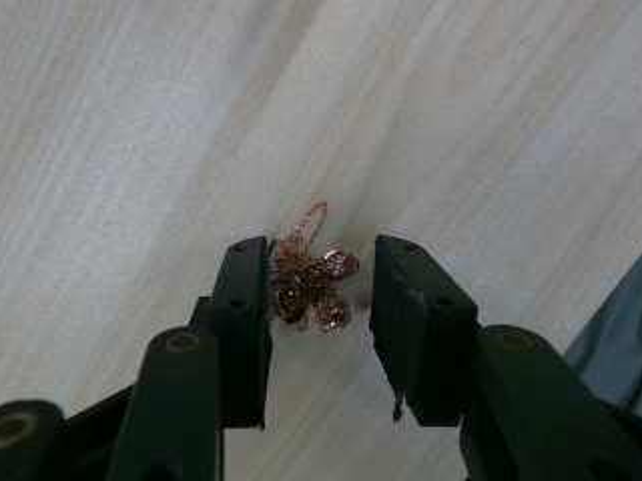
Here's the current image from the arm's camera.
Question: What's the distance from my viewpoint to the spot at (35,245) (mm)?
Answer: 106

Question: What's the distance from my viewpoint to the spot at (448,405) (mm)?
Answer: 76

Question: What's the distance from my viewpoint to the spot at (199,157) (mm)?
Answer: 105

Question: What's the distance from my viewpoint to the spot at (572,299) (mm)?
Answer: 121

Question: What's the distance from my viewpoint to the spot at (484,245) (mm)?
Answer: 116

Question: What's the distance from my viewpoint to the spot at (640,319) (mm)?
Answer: 177

